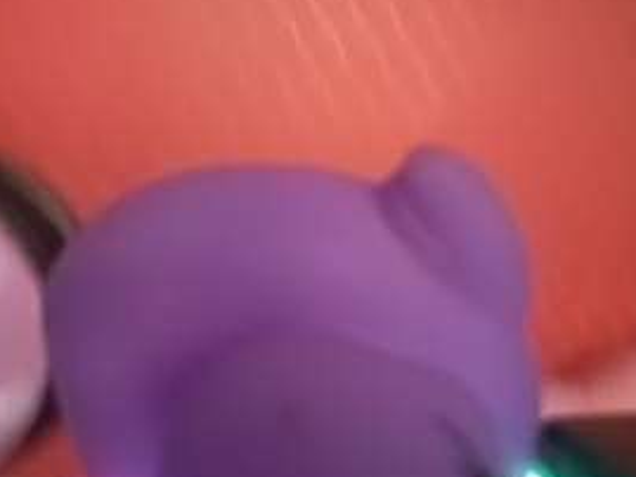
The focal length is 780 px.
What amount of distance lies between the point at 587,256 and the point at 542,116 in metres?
0.042

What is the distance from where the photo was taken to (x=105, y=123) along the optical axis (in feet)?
0.643

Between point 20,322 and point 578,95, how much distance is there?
6.12 inches

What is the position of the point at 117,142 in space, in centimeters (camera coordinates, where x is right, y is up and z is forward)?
(-5.1, 2.4, 19.7)

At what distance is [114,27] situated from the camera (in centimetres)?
19.3

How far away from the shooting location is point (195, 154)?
7.90 inches

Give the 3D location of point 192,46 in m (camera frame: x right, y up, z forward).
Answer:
(-0.031, 0.048, 0.197)

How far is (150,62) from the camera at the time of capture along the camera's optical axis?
196mm

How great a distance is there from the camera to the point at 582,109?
0.216 metres

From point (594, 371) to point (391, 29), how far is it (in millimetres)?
111

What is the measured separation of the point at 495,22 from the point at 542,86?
2.2 cm

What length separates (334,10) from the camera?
7.93 inches

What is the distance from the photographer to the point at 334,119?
20.5cm

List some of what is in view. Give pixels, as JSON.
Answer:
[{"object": "purple duck", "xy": [308, 423]}]

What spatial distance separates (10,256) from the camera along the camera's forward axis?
0.168 metres
